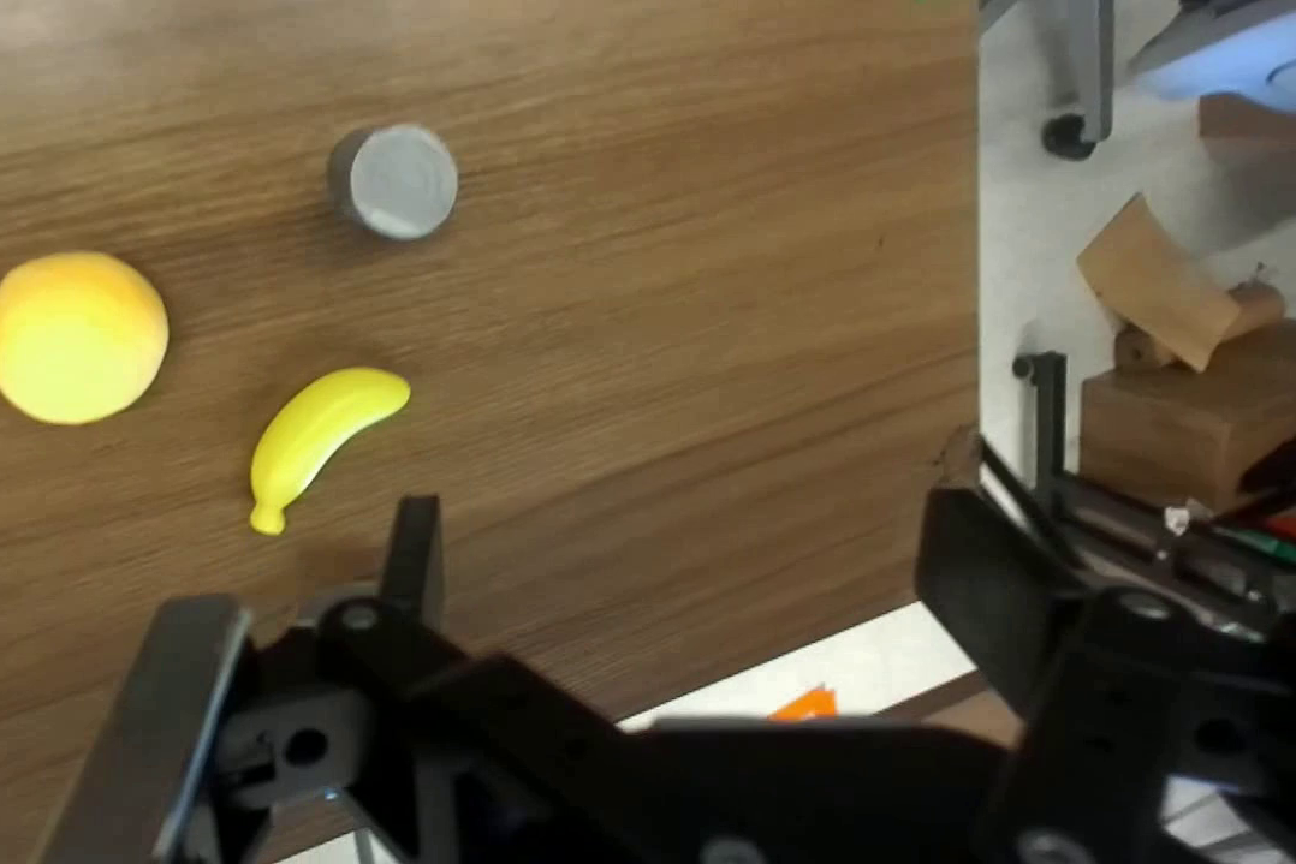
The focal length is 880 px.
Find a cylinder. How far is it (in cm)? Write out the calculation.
Position in the image: (404, 183)
Edge pixels: (393, 125), (393, 238)
Span in pixels = 238 - 125 = 113 px
Physical span: about 4.2 cm
Distance = focal length * physical span / span in pixels = 880 * 4.2 / 113 = 32.7 cm
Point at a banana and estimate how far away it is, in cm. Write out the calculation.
Position in the image: (305, 438)
Edge pixels: (254, 499), (380, 368)
Span in pixels = sqrt((380 - 254)^2 + (499 - 368)^2) = 182 px
Physical span: about 8.4 cm
Distance = focal length * physical span / span in pixels = 880 * 8.4 / 182 = 40.6 cm
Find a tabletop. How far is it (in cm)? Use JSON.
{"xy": [671, 298], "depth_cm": 45.9}
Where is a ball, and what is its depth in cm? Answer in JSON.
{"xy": [77, 337], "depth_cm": 32.9}
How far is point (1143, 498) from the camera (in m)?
1.507
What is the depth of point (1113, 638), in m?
0.109
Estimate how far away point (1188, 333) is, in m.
1.493
